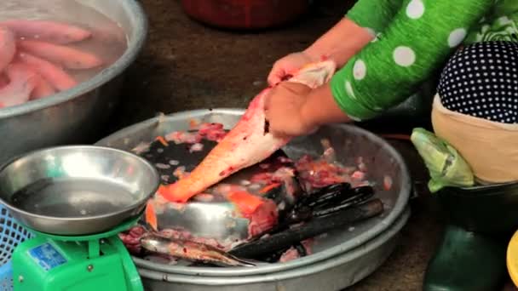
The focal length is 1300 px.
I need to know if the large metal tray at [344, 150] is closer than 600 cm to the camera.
Yes
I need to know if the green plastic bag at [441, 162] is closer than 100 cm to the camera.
No
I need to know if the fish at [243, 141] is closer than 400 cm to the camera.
Yes
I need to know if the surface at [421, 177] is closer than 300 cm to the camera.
Yes
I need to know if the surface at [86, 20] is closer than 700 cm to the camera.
Yes
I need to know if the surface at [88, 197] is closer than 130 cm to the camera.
No
